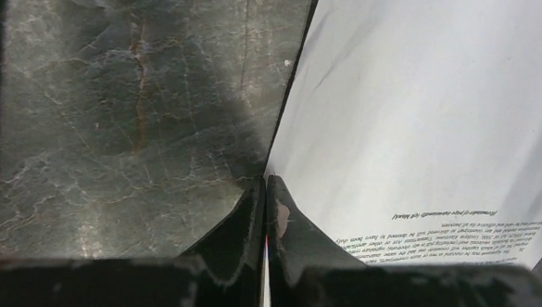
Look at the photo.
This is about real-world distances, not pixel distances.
Distance (point [354, 49], point [265, 119]) = 3.7 cm
point [76, 203]–point [233, 216] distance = 6.1 cm
point [233, 216] camera depth = 10.3 cm
estimated depth of point [370, 181] = 16.9 cm
point [370, 181] to point [160, 116] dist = 9.2 cm
point [494, 181] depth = 19.7 cm
point [76, 203] range from camera = 13.1 cm
